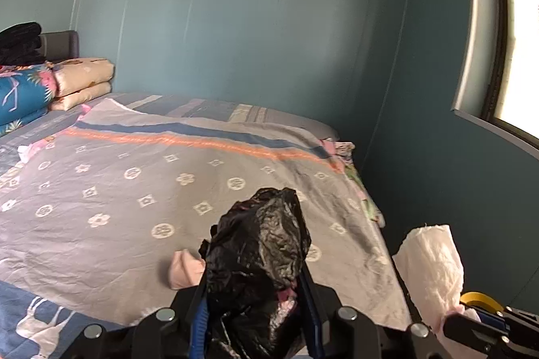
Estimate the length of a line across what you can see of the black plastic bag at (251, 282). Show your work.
Real span ≈ 3.5 cm
Endpoints: (206, 285), (295, 281)
Span in the image = √((295 − 206)² + (285 − 281)²) = 89 px
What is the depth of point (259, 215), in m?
0.09
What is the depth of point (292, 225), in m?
0.10
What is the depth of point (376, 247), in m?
0.49
